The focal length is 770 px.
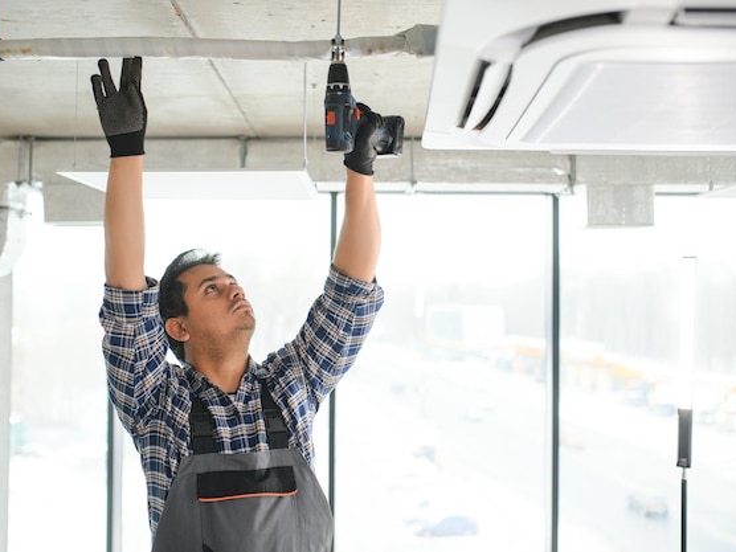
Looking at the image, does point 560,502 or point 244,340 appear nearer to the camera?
point 244,340

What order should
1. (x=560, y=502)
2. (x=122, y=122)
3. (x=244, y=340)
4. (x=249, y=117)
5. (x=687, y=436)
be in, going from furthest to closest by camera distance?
(x=560, y=502) > (x=249, y=117) > (x=687, y=436) > (x=244, y=340) > (x=122, y=122)

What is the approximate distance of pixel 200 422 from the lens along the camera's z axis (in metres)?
1.54

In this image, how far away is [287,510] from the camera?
1.52 m

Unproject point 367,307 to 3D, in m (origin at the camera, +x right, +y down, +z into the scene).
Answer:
(0.00, 0.07, 1.70)

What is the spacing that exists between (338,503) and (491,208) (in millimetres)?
1823

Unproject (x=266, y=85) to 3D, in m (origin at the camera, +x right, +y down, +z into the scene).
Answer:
(-0.40, -0.76, 3.06)

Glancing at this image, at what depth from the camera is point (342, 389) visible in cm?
420

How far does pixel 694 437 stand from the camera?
13.9 ft

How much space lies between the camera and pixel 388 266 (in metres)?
4.20

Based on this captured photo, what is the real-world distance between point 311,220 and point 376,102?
3.26ft

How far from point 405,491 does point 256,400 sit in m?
2.76

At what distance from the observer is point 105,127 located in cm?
135

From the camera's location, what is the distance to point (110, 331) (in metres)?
1.45

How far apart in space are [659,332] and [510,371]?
854 millimetres

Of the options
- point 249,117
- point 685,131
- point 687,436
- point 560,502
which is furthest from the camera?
point 560,502

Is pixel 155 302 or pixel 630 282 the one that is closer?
pixel 155 302

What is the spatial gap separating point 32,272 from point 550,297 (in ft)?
9.34

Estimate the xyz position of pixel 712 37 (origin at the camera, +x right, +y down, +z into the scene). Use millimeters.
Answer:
(290, -200, 648)

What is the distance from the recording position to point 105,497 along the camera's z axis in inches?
164

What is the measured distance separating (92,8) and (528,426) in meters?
3.09

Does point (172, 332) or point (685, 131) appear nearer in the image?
point (685, 131)

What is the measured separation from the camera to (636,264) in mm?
4243
